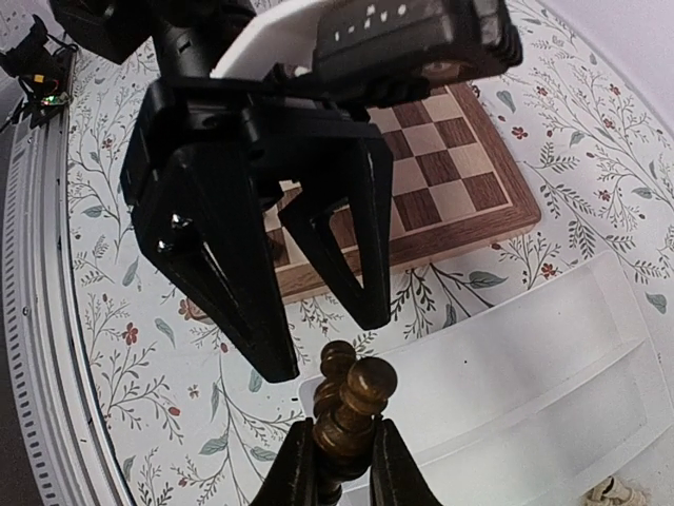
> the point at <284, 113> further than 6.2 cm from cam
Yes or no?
Yes
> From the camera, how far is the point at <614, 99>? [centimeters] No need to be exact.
33 cm
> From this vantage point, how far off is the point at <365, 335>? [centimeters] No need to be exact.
26 cm
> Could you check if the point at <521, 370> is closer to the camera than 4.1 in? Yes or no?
No
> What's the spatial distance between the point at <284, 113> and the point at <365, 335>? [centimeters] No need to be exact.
18 cm
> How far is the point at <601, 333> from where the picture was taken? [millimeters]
240 mm
